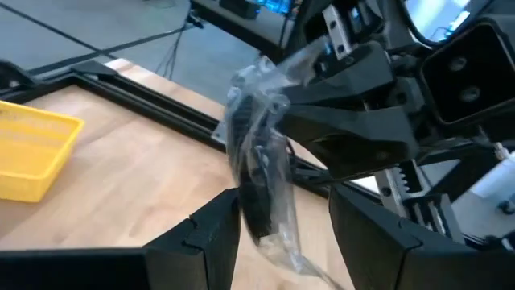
The side of the gripper that the yellow container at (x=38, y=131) is on is the left.
Along where the gripper points, the separation between its tips and the yellow container is 23 cm.
